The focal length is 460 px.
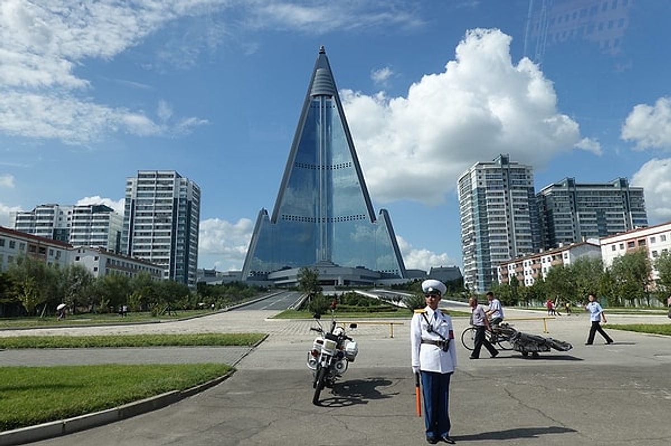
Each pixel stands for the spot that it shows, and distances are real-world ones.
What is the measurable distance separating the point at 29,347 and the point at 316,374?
12.3 meters

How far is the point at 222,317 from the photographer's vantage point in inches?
1390

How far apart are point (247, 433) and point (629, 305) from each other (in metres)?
59.5

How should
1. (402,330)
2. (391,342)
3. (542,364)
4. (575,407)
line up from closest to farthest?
(575,407)
(542,364)
(391,342)
(402,330)

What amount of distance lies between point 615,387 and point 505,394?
6.59 ft

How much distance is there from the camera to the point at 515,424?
5609mm

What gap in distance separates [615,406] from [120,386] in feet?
24.9

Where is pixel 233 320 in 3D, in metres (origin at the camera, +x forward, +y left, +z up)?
(30.52, 6.84, -6.54)

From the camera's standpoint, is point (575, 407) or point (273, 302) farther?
point (273, 302)

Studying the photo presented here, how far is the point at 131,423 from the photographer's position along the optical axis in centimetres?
606

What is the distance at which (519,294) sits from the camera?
2446 inches

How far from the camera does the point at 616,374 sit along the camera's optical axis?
8672 mm

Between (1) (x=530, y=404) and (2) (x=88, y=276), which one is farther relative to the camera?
(2) (x=88, y=276)

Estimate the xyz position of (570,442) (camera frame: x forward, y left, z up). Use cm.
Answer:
(492, -253, -237)

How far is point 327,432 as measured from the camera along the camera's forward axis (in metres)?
5.45

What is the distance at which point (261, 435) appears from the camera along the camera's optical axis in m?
5.38

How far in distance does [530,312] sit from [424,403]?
39.8 m

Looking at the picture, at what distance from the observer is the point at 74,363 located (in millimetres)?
10914

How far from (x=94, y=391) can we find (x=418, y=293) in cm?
3292

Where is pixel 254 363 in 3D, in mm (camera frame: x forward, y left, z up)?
(10852, 1939, -3351)

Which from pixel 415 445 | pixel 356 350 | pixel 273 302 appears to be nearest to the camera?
pixel 415 445

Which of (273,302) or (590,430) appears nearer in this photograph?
(590,430)

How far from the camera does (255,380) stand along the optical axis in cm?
876
